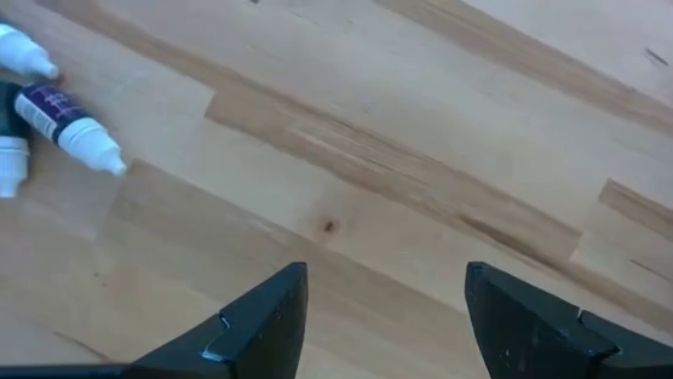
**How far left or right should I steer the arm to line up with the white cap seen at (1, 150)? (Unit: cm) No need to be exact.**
left 16 centimeters

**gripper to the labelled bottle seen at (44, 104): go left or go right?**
left

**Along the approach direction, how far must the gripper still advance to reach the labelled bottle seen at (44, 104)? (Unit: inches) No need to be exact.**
about 3 inches

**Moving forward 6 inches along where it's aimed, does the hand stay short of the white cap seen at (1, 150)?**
nope

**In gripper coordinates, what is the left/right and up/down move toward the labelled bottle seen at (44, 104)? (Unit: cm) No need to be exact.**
left 14 centimeters and up 4 centimeters

